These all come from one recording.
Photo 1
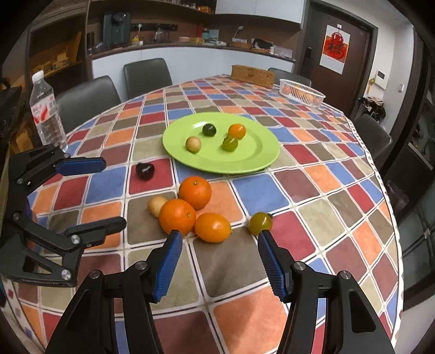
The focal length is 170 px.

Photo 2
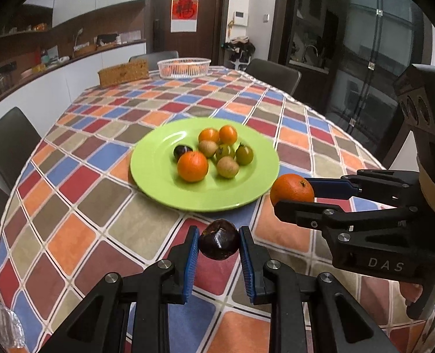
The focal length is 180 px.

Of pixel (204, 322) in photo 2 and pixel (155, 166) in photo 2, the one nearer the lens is pixel (204, 322) in photo 2.
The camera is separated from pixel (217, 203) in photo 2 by 0.192 m.
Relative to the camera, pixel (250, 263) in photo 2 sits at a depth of 0.077 m.
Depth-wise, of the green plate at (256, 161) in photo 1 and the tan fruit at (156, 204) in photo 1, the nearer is the tan fruit.
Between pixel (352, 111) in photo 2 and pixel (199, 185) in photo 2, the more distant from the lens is pixel (352, 111) in photo 2.
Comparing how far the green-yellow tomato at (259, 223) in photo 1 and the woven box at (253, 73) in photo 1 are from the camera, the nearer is the green-yellow tomato.
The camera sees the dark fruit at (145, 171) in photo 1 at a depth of 0.220 m.
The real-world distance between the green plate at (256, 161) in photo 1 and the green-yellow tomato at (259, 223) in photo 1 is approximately 0.120 m.
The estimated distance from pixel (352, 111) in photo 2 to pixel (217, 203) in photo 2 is 1.425 m.
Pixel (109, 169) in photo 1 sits 0.240 m from the camera.
